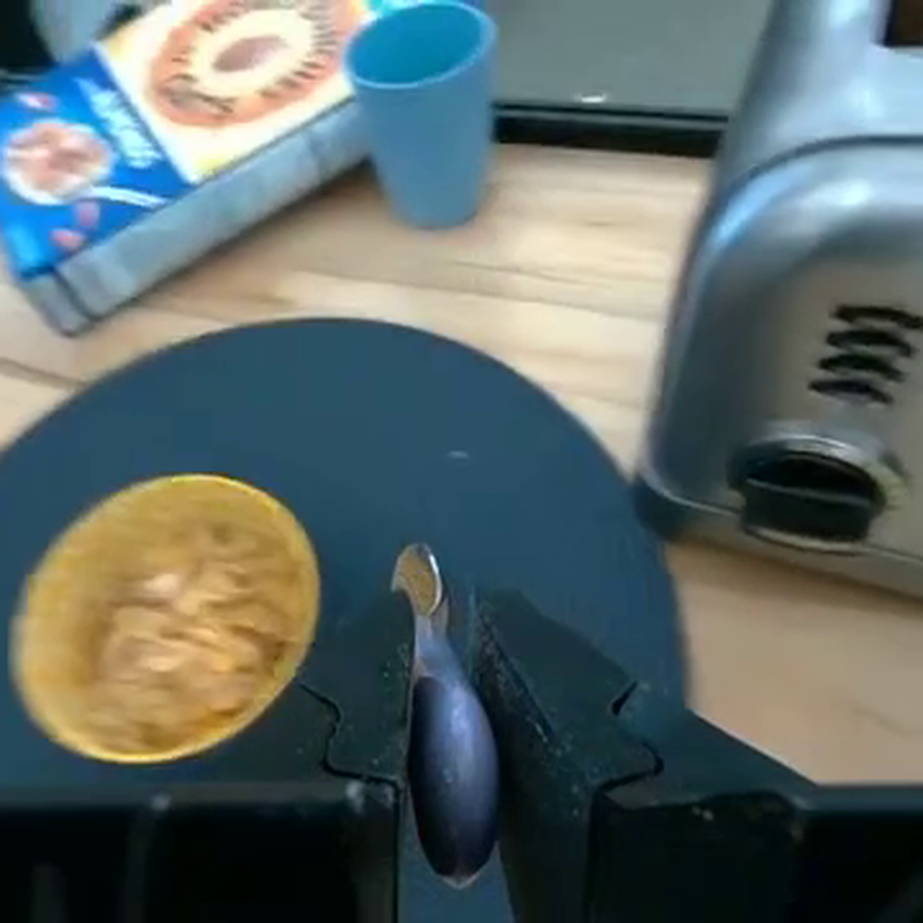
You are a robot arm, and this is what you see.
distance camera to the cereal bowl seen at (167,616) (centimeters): 32
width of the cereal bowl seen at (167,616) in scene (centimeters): 12
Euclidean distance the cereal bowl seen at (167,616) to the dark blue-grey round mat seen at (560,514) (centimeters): 17
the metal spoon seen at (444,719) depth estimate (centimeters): 9
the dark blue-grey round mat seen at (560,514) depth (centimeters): 37
